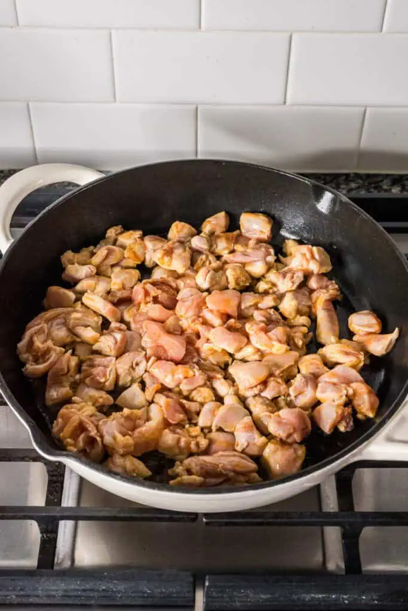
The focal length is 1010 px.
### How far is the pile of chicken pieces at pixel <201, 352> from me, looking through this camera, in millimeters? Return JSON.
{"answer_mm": 769}

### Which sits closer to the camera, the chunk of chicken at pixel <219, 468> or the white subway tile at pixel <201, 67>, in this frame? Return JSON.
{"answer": "chunk of chicken"}

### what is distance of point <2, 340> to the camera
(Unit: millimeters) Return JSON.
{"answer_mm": 747}

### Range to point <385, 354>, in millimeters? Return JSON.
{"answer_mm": 771}

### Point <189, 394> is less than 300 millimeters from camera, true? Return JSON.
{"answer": false}

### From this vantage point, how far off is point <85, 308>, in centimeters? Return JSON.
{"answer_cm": 79.6}

